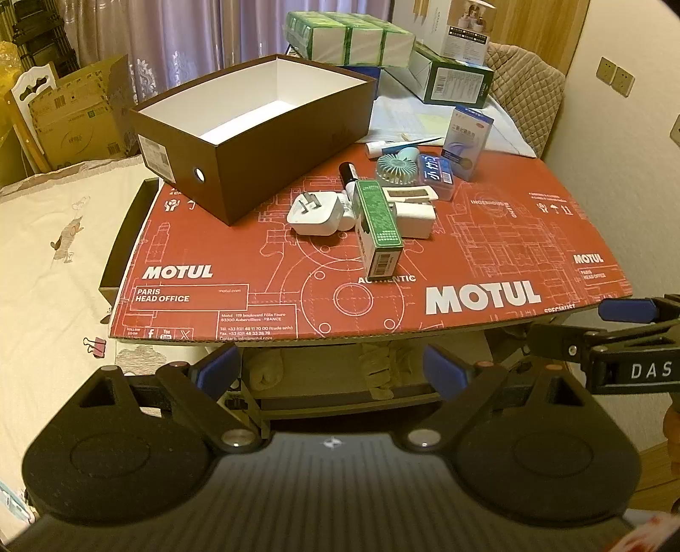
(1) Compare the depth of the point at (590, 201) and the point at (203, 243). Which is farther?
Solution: The point at (590, 201)
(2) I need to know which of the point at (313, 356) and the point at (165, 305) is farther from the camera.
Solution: The point at (313, 356)
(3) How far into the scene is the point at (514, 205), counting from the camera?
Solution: 48.0 cm
